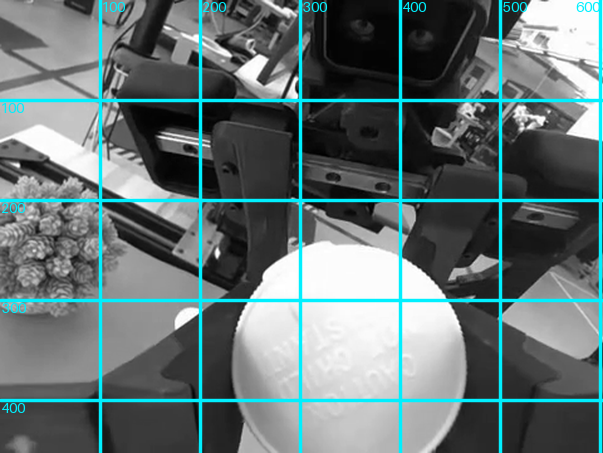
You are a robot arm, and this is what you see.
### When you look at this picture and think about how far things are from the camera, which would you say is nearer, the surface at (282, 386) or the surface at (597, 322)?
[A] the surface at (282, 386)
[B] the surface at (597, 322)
A

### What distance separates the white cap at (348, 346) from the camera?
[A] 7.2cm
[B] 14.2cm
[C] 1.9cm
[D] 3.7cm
A

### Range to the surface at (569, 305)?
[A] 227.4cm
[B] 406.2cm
B

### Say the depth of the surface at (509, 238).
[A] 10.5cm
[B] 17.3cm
B

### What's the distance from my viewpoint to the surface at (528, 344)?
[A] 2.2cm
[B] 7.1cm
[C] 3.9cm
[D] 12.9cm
B

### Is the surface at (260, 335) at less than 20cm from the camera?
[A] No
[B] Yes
B

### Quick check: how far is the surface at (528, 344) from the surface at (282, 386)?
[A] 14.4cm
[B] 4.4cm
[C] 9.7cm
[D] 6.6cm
B

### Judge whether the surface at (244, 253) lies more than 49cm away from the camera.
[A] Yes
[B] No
A

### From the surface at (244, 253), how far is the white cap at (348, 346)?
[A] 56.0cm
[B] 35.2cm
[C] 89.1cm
A

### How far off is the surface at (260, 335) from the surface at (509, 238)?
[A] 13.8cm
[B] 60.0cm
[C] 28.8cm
A

